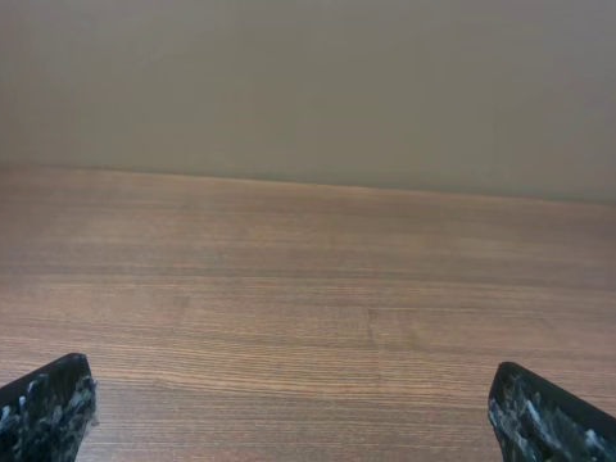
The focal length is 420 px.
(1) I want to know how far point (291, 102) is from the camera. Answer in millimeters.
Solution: Roughly 577 mm from the viewpoint.
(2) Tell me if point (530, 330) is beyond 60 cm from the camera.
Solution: no
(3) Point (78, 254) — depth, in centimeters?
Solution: That's 41.9 cm.
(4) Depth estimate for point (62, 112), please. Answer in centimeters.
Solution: Estimated at 57.3 cm.
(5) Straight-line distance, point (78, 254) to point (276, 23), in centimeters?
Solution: Close to 36.5 cm.
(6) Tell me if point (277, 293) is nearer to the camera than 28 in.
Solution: yes
